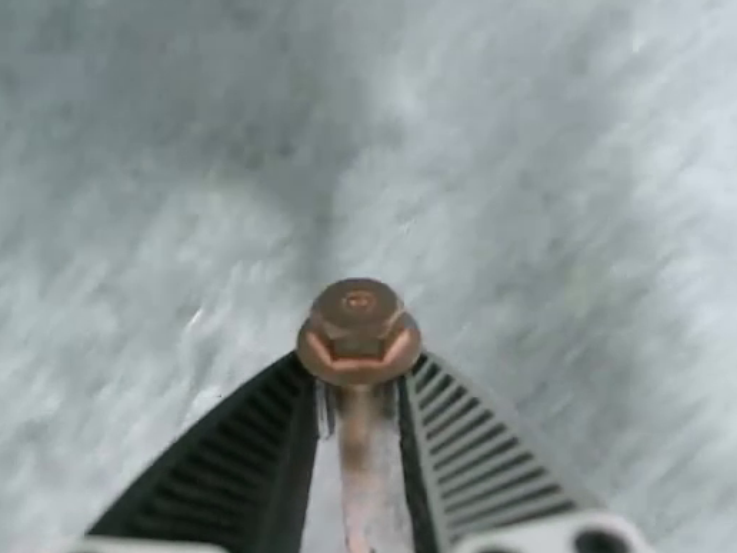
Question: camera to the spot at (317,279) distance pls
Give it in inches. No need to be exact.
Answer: 7 in.

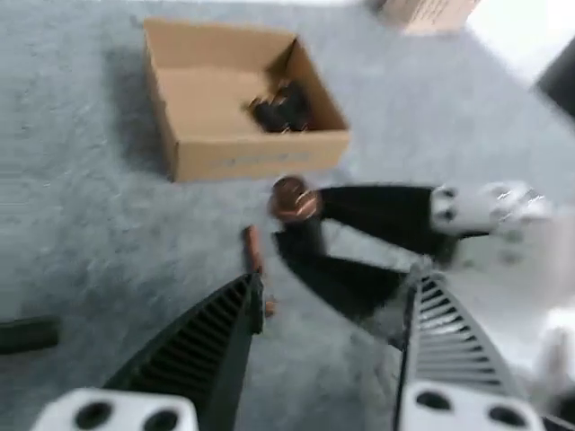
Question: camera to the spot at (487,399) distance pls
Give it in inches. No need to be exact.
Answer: 3 in.

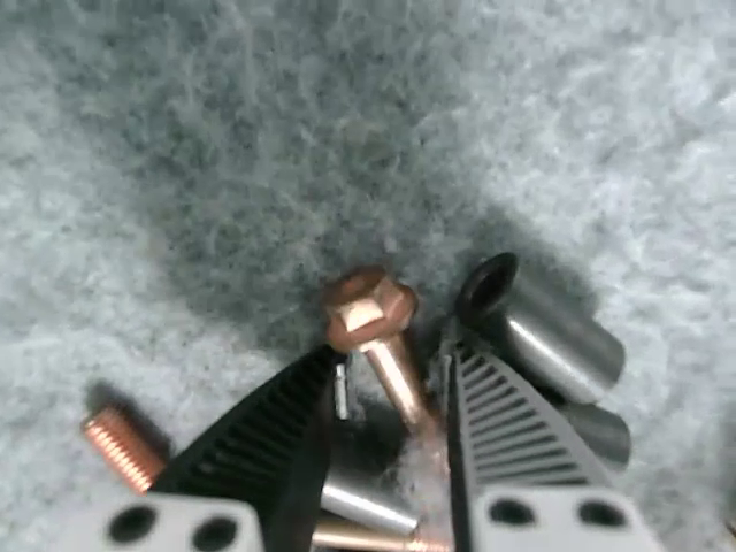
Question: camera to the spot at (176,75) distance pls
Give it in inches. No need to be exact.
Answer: 4 in.

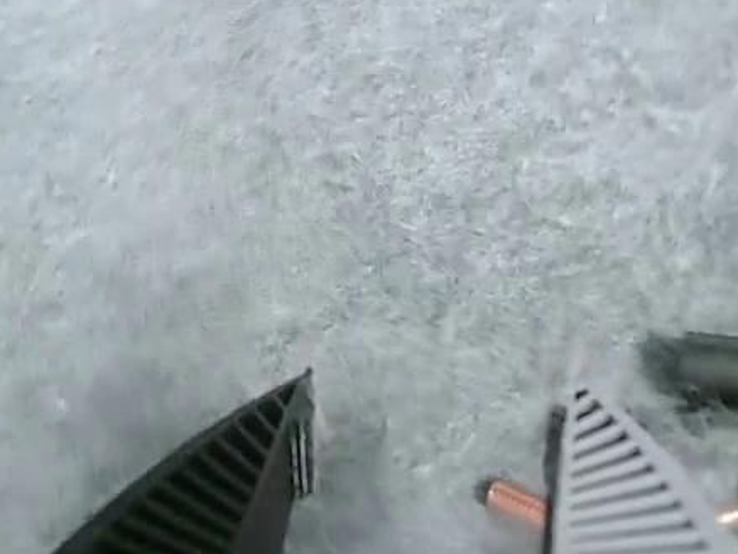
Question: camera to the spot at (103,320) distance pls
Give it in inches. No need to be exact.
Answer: 11 in.

